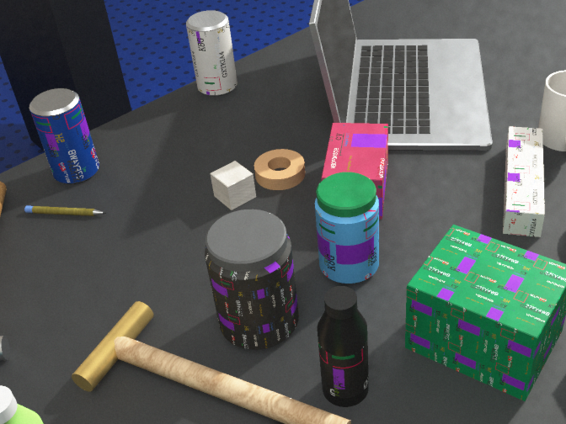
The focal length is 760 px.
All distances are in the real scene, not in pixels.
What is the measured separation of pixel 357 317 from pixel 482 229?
311 millimetres

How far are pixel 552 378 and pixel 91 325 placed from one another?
0.506 meters

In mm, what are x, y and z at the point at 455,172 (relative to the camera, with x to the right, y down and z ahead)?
(236, -54, 1032)

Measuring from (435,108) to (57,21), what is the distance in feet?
3.502

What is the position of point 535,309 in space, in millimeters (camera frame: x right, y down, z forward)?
(238, 92, 709)

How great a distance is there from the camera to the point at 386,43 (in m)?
1.302

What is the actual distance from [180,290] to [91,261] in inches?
5.26

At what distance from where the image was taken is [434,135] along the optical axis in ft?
3.556

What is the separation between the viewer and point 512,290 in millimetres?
729

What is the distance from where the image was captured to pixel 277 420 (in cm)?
74.4

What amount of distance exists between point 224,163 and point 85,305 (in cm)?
30.3

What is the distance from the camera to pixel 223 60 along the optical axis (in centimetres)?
119.9

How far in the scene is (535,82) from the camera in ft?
3.908

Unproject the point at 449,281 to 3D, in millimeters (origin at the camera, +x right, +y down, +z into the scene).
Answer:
(164, 69, 746)

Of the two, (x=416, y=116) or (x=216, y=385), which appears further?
(x=416, y=116)

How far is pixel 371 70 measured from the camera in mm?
1237

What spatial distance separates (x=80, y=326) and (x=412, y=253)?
0.399 m

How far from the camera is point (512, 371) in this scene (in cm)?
72.9

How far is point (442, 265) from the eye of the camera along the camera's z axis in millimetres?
764
